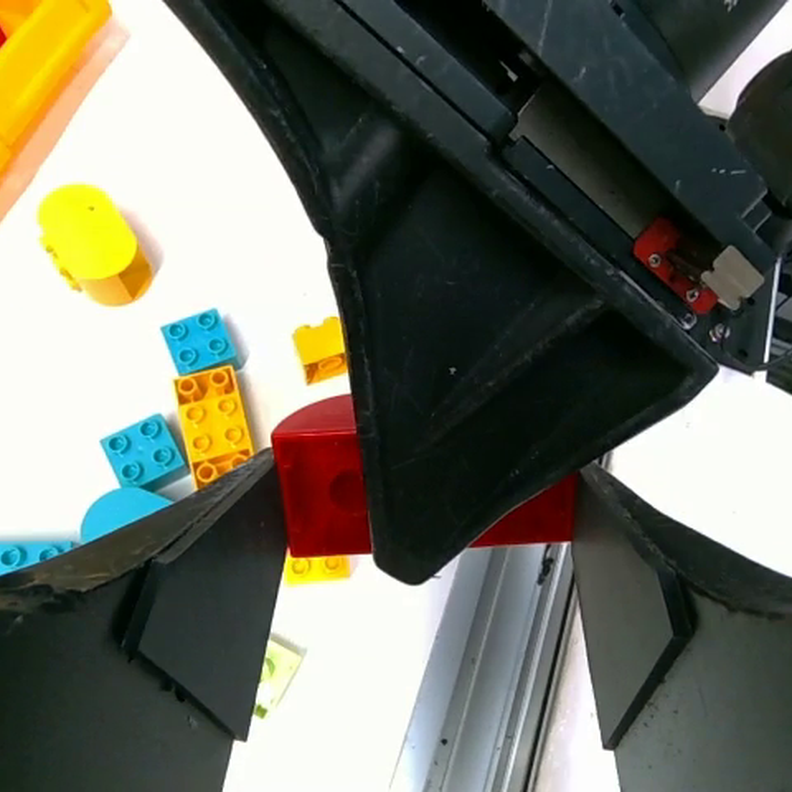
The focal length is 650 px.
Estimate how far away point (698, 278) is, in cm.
10.8
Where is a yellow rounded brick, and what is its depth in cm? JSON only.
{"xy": [94, 248], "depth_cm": 33.9}
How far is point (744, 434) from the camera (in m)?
0.399
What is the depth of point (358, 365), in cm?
11.3
